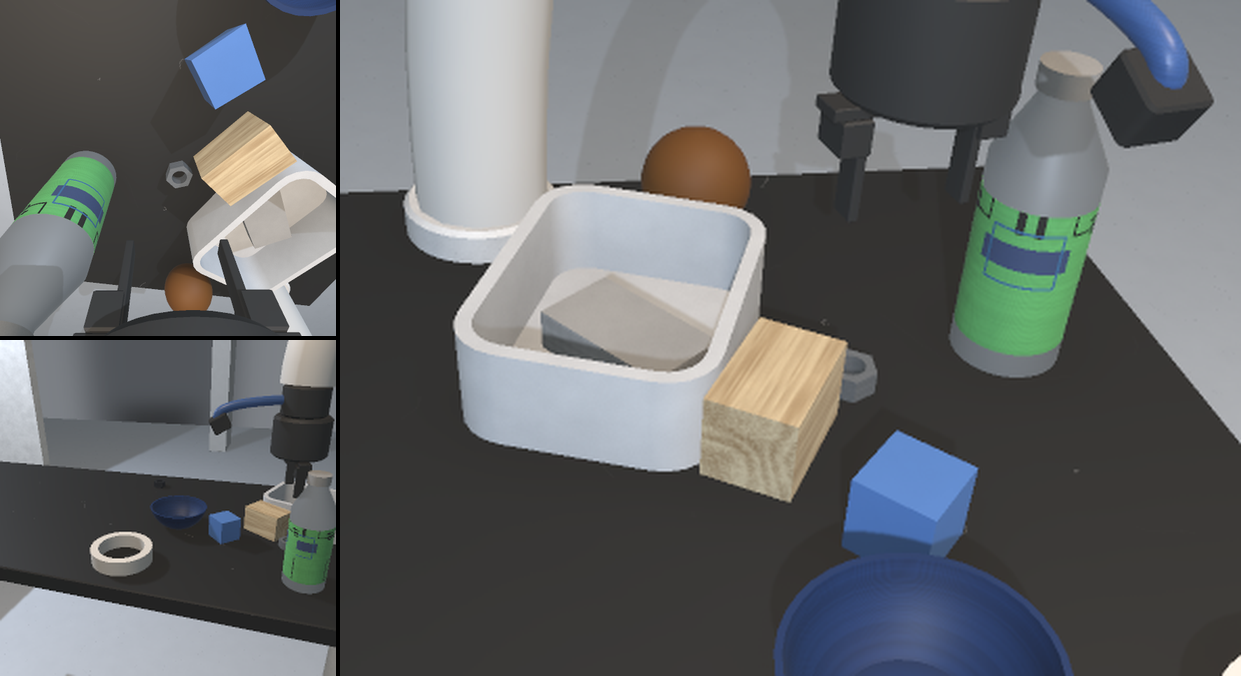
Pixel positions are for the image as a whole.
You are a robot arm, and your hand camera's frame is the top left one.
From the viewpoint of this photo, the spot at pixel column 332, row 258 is 13.0 inches away.
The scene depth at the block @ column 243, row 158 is 7.2 inches.
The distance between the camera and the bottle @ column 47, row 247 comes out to 4.6 inches.
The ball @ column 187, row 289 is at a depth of 10.5 inches.
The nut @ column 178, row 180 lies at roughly 9.4 inches from the camera.
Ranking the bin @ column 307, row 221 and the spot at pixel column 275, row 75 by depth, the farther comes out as the bin @ column 307, row 221.
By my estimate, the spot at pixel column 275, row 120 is 8.5 inches from the camera.
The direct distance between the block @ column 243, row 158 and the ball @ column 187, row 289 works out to 7.4 inches.
